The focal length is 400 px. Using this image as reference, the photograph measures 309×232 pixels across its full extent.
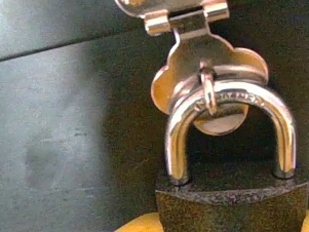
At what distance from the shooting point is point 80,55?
0.074m

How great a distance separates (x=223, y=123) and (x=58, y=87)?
0.031m

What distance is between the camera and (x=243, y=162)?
82 mm

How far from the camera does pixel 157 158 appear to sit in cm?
8.6

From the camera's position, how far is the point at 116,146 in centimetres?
8.5

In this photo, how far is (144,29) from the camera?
0.226 ft

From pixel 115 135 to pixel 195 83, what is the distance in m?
0.022

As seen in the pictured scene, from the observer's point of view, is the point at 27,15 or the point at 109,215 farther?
the point at 109,215

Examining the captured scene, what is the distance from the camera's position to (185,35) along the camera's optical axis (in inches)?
2.63

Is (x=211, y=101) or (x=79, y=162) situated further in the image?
(x=79, y=162)

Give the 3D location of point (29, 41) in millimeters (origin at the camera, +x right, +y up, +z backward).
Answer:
(-21, 13, -73)

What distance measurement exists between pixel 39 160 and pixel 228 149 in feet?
0.130

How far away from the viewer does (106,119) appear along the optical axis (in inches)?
3.21

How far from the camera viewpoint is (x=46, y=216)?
0.100m

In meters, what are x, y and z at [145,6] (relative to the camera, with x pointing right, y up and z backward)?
(-0.001, 0.017, -0.063)

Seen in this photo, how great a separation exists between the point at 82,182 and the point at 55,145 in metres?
0.011

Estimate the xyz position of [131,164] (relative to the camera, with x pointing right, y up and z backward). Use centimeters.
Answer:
(-0.5, -1.0, -8.8)

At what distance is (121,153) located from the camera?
86 millimetres
